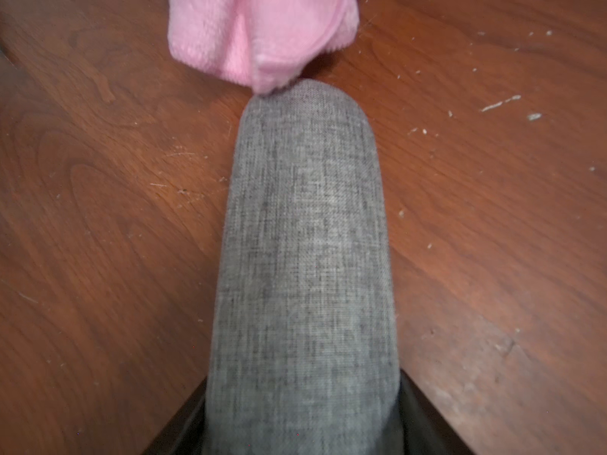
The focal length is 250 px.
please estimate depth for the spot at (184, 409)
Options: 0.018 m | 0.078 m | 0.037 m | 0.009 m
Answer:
0.078 m
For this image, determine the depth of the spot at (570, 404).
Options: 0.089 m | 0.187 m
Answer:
0.089 m
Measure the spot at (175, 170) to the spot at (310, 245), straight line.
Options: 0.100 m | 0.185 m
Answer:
0.100 m
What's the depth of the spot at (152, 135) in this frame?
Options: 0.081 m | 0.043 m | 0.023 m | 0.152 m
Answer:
0.152 m
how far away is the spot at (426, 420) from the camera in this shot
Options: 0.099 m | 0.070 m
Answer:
0.070 m
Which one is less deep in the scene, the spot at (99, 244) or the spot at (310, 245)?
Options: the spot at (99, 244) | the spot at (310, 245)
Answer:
the spot at (310, 245)
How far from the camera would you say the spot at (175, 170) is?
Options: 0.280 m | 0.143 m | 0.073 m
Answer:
0.143 m
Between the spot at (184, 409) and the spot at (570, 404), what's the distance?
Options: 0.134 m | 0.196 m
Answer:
0.134 m
